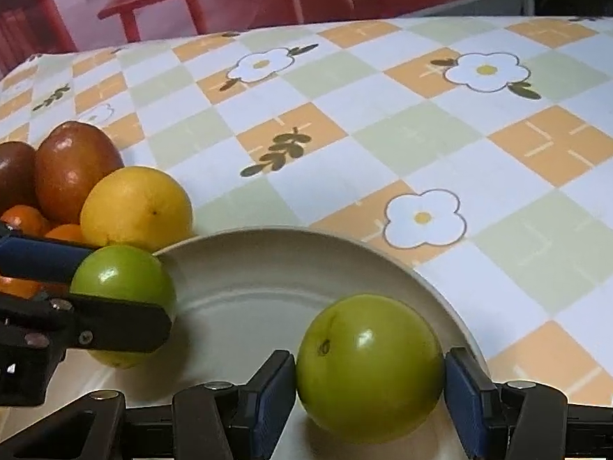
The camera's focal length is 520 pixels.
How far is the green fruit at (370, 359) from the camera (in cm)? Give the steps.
Actual span ≈ 4.0 cm
Opposite edges: (370, 294), (370, 442)
Apparent span = 442 − 294 = 148 px
Distance = focal length × actual span / apparent span = 520 × 4.0 / 148 = 14.1 cm
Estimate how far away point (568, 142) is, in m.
0.267
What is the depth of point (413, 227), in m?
0.245
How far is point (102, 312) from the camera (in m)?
0.157
